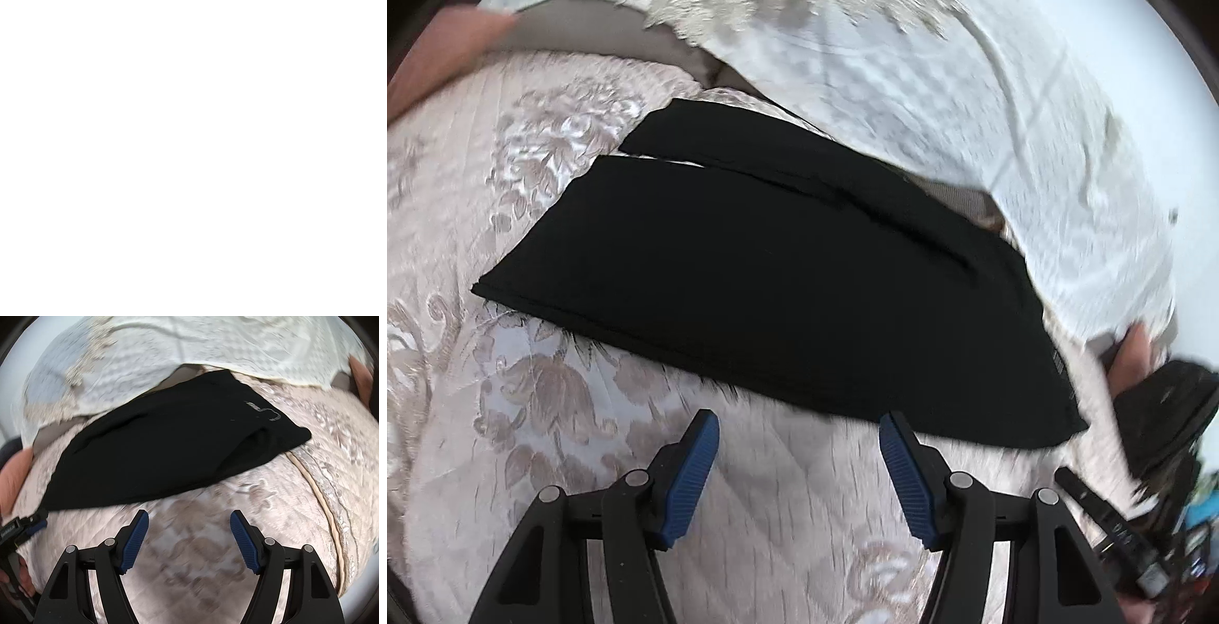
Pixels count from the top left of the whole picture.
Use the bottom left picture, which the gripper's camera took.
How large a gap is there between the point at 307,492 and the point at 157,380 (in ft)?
1.60

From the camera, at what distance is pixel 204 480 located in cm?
15.4

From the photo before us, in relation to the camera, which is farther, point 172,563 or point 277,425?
point 277,425

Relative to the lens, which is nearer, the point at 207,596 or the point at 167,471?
the point at 207,596

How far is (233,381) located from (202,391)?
0.09m

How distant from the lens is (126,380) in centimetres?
38.6

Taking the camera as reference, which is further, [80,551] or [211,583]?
[211,583]

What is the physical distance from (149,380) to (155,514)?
43.8 cm

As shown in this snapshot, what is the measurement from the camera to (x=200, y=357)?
1.130 feet

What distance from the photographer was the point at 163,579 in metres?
0.11

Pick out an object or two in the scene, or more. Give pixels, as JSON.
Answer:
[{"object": "white lace cover", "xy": [189, 344]}]

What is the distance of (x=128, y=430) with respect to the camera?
0.27 meters

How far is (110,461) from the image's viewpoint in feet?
0.72

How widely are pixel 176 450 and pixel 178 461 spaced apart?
0.02 metres

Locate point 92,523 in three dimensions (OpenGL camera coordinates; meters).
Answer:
(-0.130, -0.066, -0.160)

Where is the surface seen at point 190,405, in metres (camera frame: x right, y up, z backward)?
(0.005, 0.138, -0.266)

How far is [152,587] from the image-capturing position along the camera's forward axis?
105 mm

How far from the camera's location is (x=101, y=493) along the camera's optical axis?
0.603 ft
